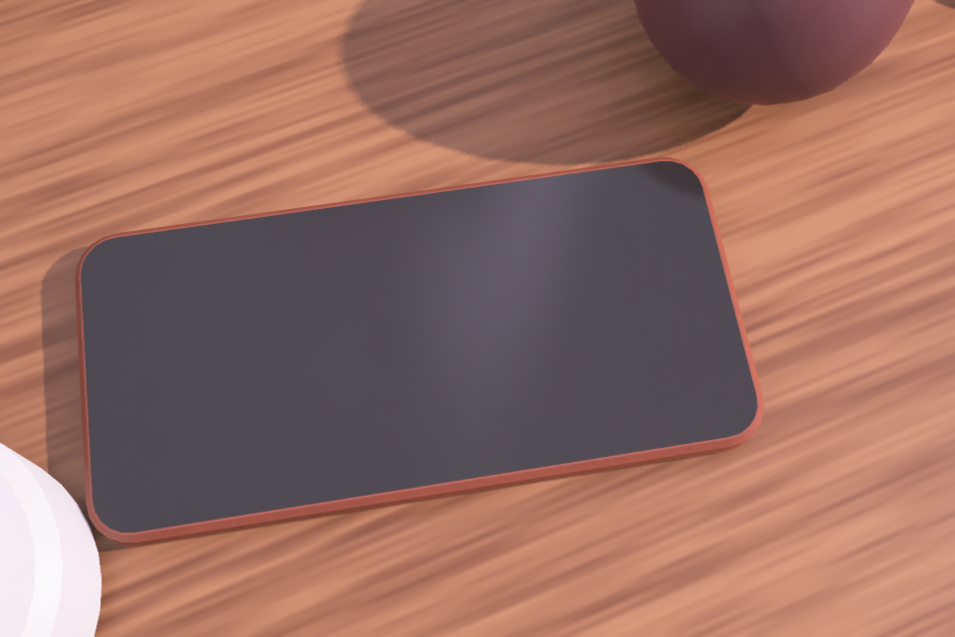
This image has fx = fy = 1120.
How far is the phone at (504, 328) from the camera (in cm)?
26.7
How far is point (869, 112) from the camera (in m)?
0.302
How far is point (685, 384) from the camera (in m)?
0.267
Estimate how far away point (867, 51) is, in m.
0.262
